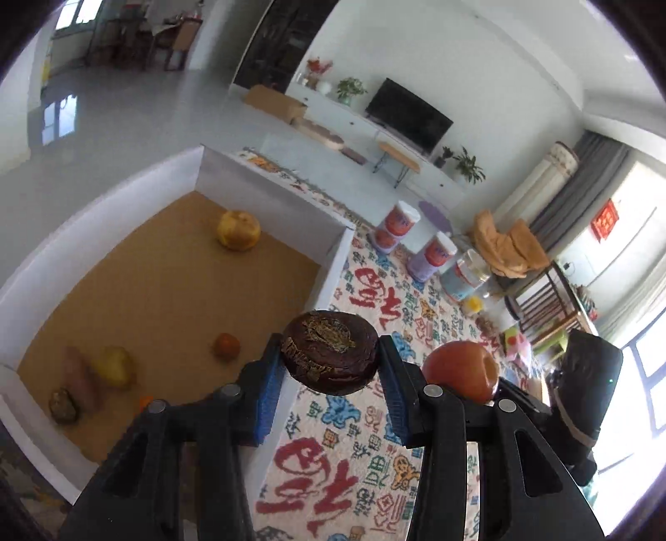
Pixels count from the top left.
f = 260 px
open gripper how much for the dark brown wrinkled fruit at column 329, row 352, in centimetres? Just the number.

4.2

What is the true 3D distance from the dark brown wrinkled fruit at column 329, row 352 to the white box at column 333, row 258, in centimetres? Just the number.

25.5

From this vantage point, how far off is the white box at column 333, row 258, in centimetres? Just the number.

35.0

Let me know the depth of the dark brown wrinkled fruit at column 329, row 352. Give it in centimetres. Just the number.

10.1

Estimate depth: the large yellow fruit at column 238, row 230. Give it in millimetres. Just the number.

360

